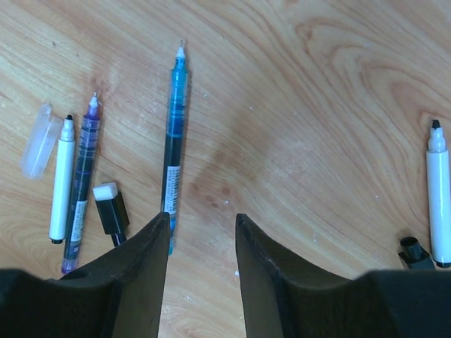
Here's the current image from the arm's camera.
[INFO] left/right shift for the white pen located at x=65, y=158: left by 7.5 cm
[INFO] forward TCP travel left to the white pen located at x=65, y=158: 4.0 cm
